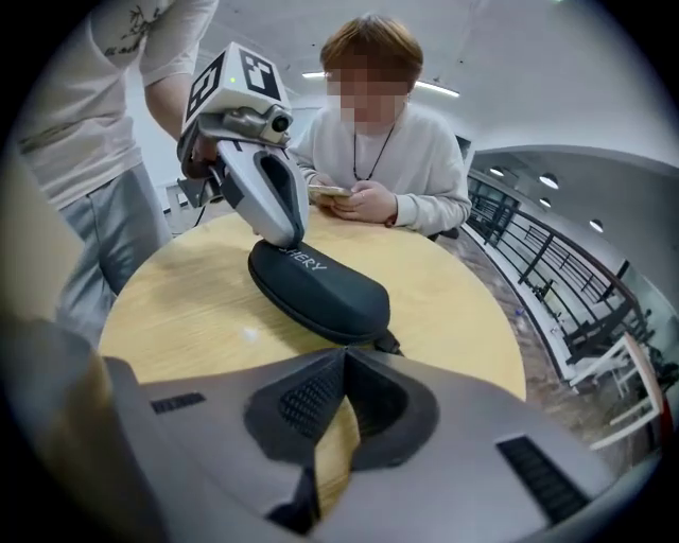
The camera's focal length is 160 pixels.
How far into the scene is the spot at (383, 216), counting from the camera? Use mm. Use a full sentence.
The z-distance from the camera to the spot at (383, 216) is 384 millimetres.

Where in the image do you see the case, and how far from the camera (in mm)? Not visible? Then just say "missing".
(317, 285), 112 millimetres

